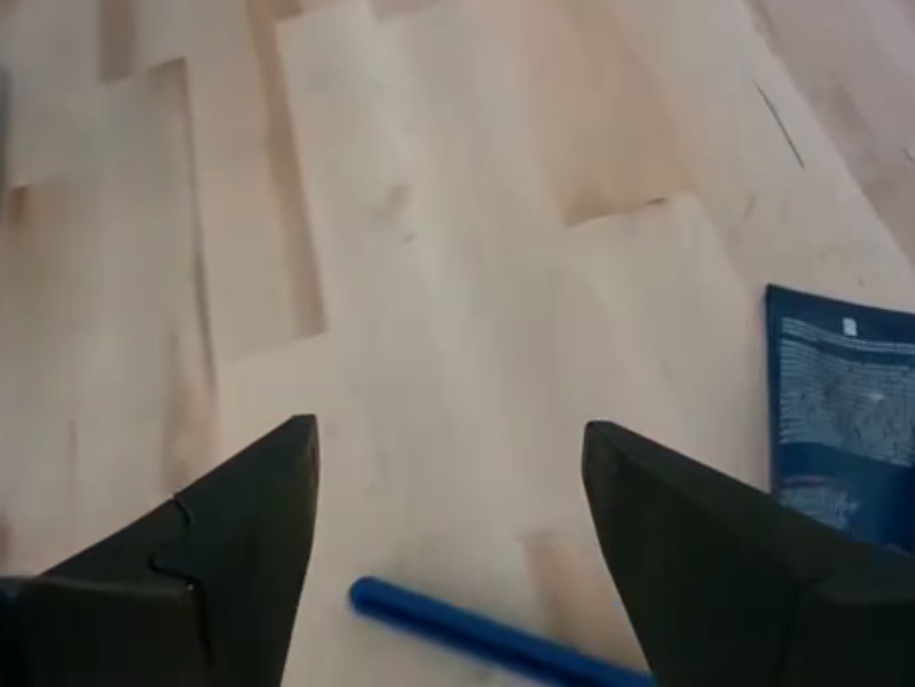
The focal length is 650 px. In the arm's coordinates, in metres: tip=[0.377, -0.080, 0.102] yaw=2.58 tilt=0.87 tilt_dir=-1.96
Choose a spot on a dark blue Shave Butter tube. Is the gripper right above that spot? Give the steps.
Dark blue Shave Butter tube: pixel (853, 354)
Spot straight below the gripper: (490, 541)
Gap right in the image ≈ 0.101 m
Gap up in the image ≈ 0.041 m
Image right, in the arm's axes = (cos(yaw), sin(yaw)) = (cos(2.58), sin(2.58)) = (-0.846, 0.533)
Image up, in the arm's axes = (-sin(yaw), cos(yaw)) = (-0.533, -0.846)
Move = gap right × image right + gap up × image up = 0.101 × (-0.846, 0.533) + 0.041 × (-0.533, -0.846) = (-0.107, 0.019) m
New position = tip + move = (0.377, -0.080) + (-0.107, 0.019) = (0.270, -0.061) m
Length of the move = √((-0.107)² + 0.019²) = 0.109 m
Lined up (within 0.02 m)? 0.109 ≥ 0.02, so no
